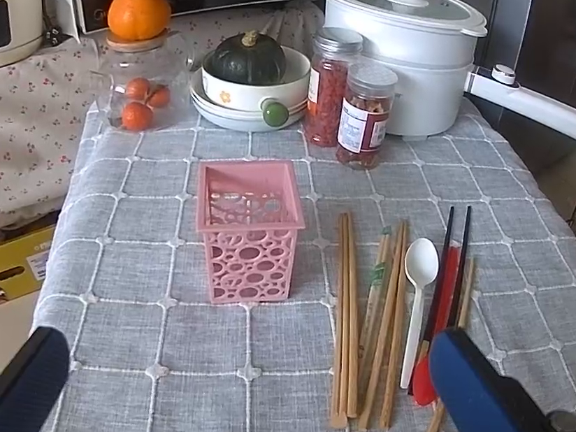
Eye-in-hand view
Prompt: Compared to 17 cm, is the pink basket wider? Write 1 for yes and 0 for no.
Response: 0

Prompt: Report the depth value at the pink basket.
Response: 37.2 cm

Prompt: Can u tell how long the pink basket is
Response: 11.5 cm

Prompt: Looking at this photo, what's the depth of the white spoon?
Response: 38.6 cm

Prompt: Measure the pink basket at [249, 204] to the white spoon at [423, 264], straight line.
Response: 17.7 cm

